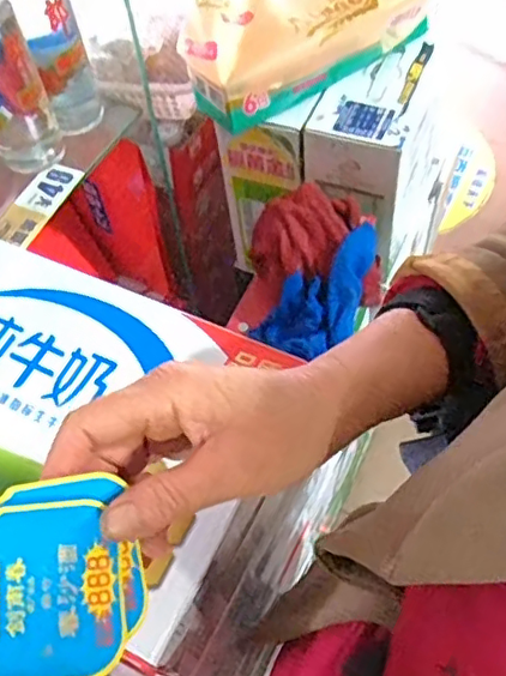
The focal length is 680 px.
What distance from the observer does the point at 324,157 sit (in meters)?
0.812

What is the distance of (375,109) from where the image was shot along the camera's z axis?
0.794m

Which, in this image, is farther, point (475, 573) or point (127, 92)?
point (127, 92)

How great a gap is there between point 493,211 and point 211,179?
0.886 metres

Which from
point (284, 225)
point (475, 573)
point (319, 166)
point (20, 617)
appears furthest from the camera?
point (319, 166)

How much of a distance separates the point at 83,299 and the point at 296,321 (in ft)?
0.946

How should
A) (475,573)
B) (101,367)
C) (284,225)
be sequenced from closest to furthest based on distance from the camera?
(475,573) < (101,367) < (284,225)

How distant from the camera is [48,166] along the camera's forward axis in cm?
75.8

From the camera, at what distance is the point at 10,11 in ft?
2.146

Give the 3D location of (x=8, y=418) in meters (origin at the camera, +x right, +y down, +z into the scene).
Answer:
(-0.157, 0.052, 0.442)

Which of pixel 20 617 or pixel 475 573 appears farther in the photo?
pixel 20 617

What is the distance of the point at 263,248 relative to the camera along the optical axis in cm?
75.8

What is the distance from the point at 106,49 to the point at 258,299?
43.0 cm

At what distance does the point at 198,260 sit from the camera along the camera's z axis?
1054 millimetres

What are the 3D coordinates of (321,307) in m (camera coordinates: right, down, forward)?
(0.071, -0.032, 0.702)

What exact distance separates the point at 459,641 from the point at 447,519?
4.7cm

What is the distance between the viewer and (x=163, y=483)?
0.909ft

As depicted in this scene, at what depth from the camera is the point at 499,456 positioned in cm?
23.0

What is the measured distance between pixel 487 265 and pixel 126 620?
0.244 metres

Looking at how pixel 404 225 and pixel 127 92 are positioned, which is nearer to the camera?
pixel 127 92

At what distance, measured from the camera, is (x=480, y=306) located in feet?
1.124

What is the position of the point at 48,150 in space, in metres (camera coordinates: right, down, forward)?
(-0.225, -0.207, 0.755)

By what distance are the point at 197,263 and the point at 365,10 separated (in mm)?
437
